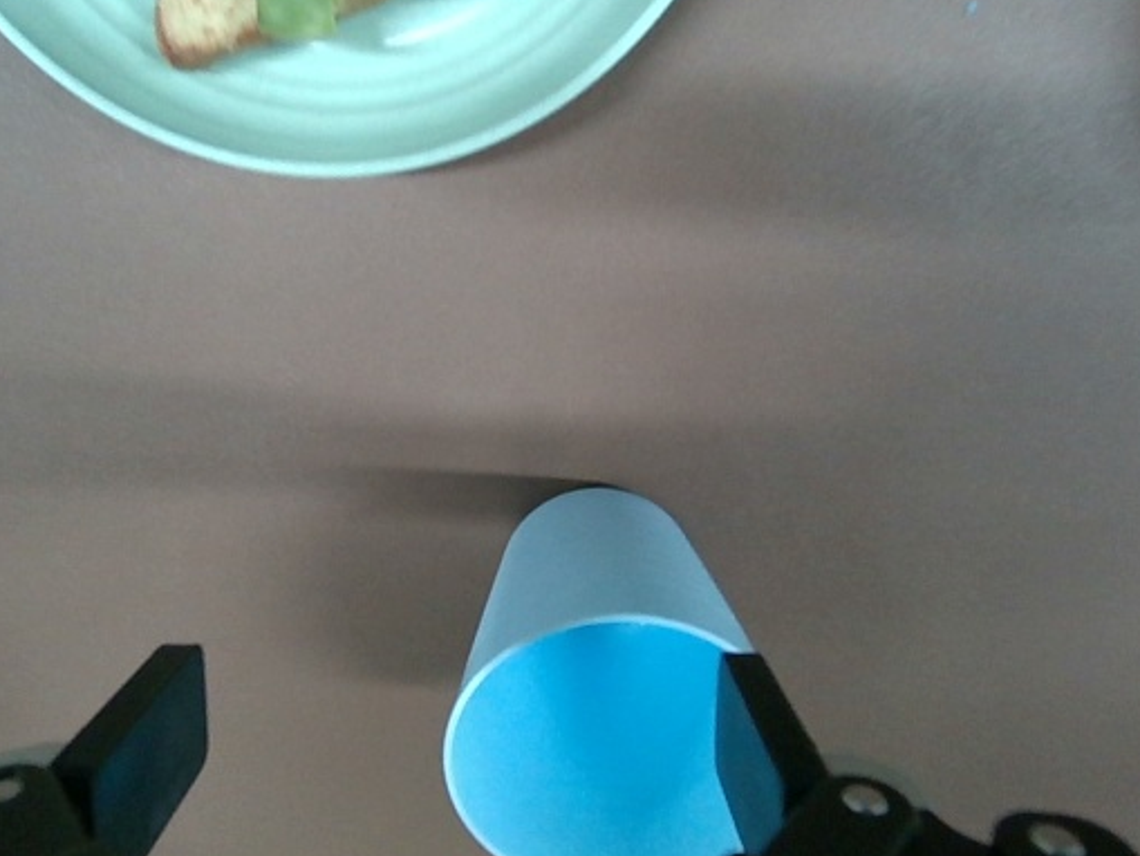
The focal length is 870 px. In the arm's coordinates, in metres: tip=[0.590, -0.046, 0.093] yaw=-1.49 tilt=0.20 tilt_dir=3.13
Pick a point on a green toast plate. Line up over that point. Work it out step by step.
Green toast plate: at (357, 126)
Where the gripper would land: (488, 484)
Offset right in the image ≈ -0.029 m
Offset up in the image ≈ 0.104 m
Image right, in the arm's axes = (cos(yaw), sin(yaw)) = (cos(-1.49), sin(-1.49)) = (0.081, -0.997)
Image up, in the arm's axes = (-sin(yaw), cos(yaw)) = (0.997, 0.081)
Move = offset right × image right + offset up × image up = -0.029 × (0.081, -0.997) + 0.104 × (0.997, 0.081) = (0.101, 0.037) m
Target = tip + move = (0.590, -0.046) + (0.101, 0.037) = (0.691, -0.009) m
Distance to move = √(0.101² + 0.037²) = 0.108 m
Lined up before the move (within 0.02 m)? 0.108 ≥ 0.02, so no
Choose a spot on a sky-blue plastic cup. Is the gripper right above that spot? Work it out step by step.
Sky-blue plastic cup: at (605, 722)
Where the gripper would land: (488, 484)
Offset right in the image ≈ 0.033 m
Offset up in the image ≈ -0.062 m
Image right, in the arm's axes = (cos(yaw), sin(yaw)) = (cos(-1.49), sin(-1.49)) = (0.081, -0.997)
Image up, in the arm's axes = (-sin(yaw), cos(yaw)) = (0.997, 0.081)
Move = offset right × image right + offset up × image up = 0.033 × (0.081, -0.997) + (-0.062) × (0.997, 0.081) = (-0.059, -0.038) m
Target = tip + move = (0.590, -0.046) + (-0.059, -0.038) = (0.531, -0.084) m
Distance to move = √((-0.059)² + (-0.038)²) = 0.070 m
Lined up (within 0.02 m)? 0.070 ≥ 0.02, so no
